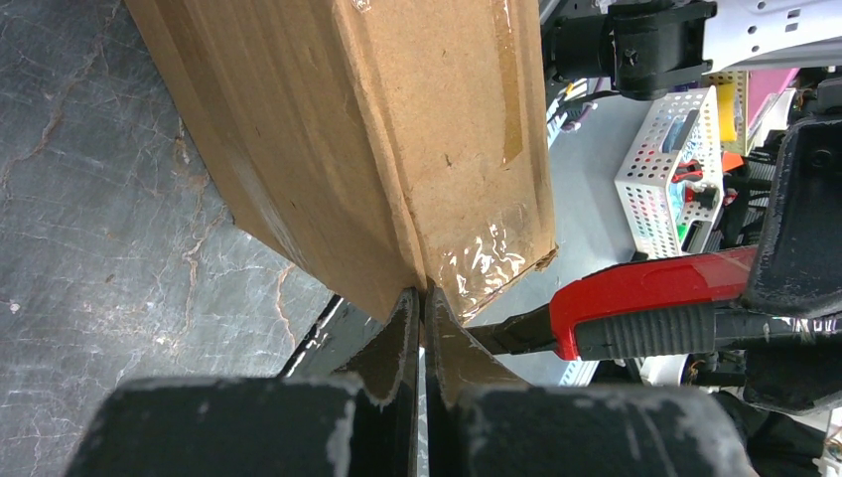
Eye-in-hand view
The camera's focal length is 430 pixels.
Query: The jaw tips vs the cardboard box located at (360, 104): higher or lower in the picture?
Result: The jaw tips are lower in the picture.
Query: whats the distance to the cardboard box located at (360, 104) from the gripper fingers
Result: Around 6.8 centimetres to the cardboard box located at (360, 104).
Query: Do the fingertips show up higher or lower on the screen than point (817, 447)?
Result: The fingertips are higher in the shot.
